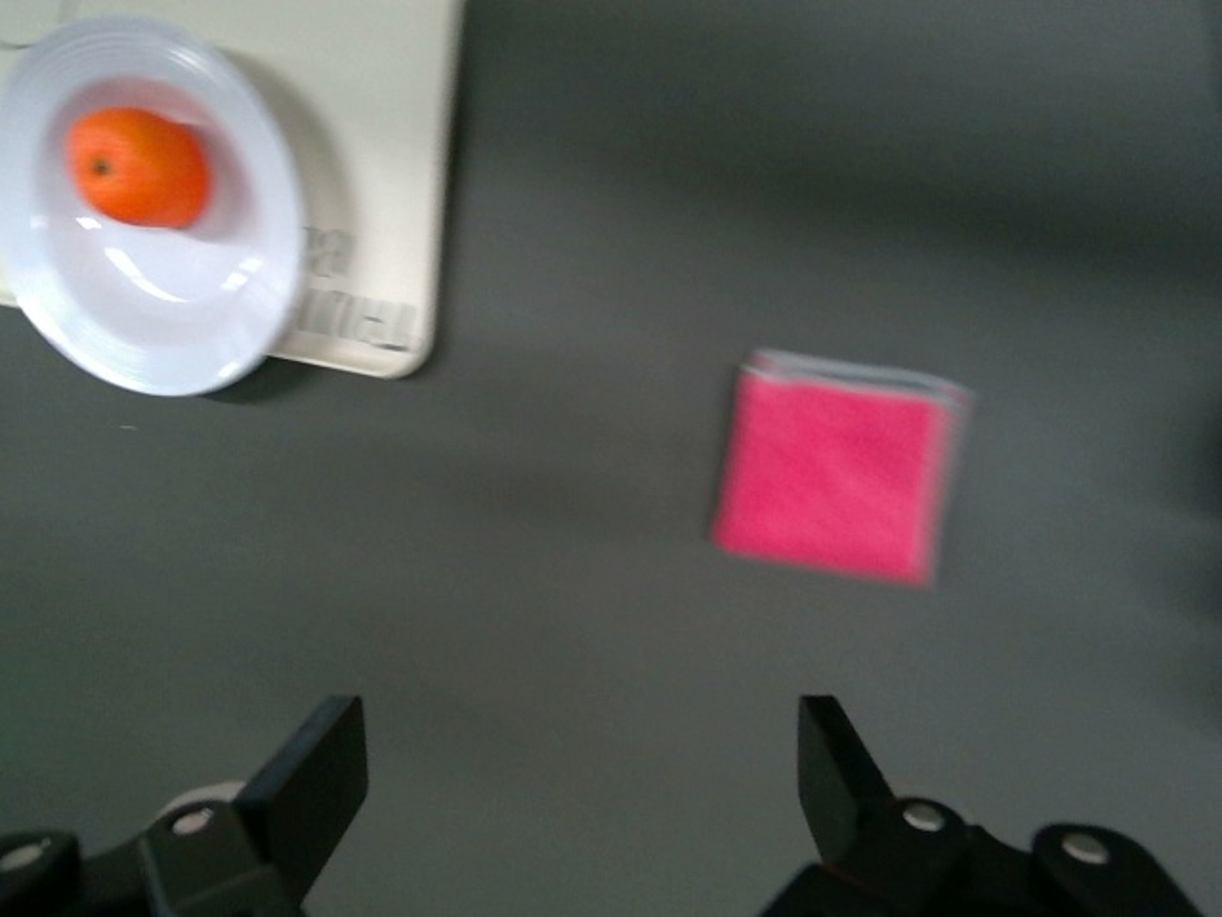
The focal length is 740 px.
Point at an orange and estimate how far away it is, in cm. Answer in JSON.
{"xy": [138, 163], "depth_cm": 42.9}
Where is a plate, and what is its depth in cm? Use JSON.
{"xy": [159, 310], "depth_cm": 50.0}
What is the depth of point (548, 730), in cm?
52.6
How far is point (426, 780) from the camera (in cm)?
55.8
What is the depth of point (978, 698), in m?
0.46
